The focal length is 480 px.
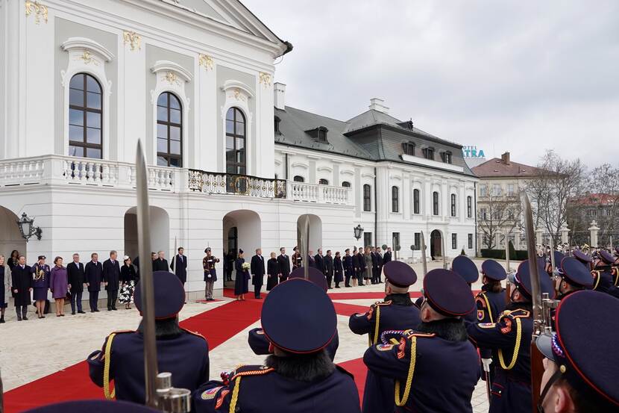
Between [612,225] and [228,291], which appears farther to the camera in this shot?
[612,225]

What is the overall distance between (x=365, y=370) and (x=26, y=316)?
33.2 ft

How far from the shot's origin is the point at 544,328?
2.74 meters

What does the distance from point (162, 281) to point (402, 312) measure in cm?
242

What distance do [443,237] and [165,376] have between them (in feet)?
140

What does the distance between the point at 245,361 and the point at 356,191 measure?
27721 mm

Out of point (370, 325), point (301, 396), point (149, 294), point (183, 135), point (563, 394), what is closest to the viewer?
point (149, 294)

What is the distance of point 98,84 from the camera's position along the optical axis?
17.7m

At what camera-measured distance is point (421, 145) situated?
4109cm

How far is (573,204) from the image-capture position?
41750 mm

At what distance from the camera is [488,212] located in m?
56.6

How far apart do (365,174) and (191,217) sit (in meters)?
20.9

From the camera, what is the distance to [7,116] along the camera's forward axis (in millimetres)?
15742

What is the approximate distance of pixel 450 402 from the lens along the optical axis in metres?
3.29

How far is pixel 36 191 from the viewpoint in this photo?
1434 centimetres

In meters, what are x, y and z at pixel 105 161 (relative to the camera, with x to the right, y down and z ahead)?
(-6.52, -1.43, 15.49)

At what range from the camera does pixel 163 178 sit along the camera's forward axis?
17109 mm

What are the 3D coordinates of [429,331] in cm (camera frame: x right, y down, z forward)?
(85, 89, 346)

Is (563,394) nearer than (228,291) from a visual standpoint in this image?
Yes

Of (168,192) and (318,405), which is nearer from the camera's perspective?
(318,405)

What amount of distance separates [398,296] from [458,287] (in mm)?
1374

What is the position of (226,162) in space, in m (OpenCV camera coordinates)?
(-3.65, -1.93, 21.31)

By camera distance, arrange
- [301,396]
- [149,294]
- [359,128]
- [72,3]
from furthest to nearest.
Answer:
[359,128] → [72,3] → [301,396] → [149,294]
